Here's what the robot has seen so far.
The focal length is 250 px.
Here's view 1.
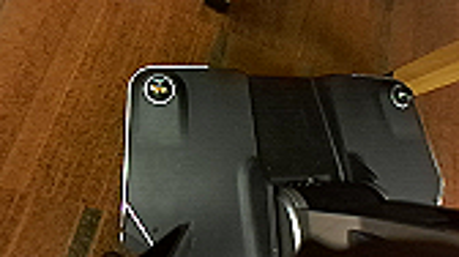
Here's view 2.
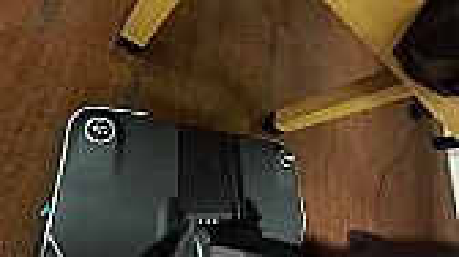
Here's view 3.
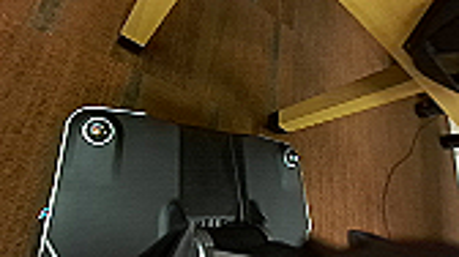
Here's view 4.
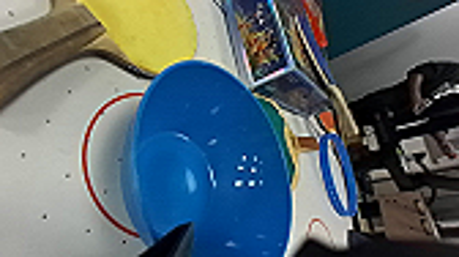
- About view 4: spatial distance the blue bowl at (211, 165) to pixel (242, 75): 7 inches.
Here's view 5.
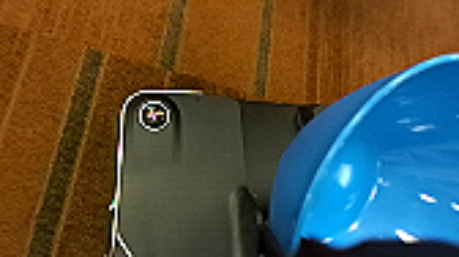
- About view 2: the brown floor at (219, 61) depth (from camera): 43 inches.
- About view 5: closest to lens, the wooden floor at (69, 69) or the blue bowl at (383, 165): The blue bowl.
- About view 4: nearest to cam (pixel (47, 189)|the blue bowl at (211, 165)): Pixel (47, 189).
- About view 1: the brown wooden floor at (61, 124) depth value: 26 inches.
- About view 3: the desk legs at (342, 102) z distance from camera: 33 inches.
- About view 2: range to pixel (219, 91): 42 inches.
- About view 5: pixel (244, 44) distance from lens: 35 inches.
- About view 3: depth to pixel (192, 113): 37 inches.
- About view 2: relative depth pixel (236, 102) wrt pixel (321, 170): -11 inches.
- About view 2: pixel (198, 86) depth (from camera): 40 inches.
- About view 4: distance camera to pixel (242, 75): 15 inches.
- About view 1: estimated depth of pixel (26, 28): 27 inches.
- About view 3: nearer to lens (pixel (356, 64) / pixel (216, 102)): Pixel (216, 102).
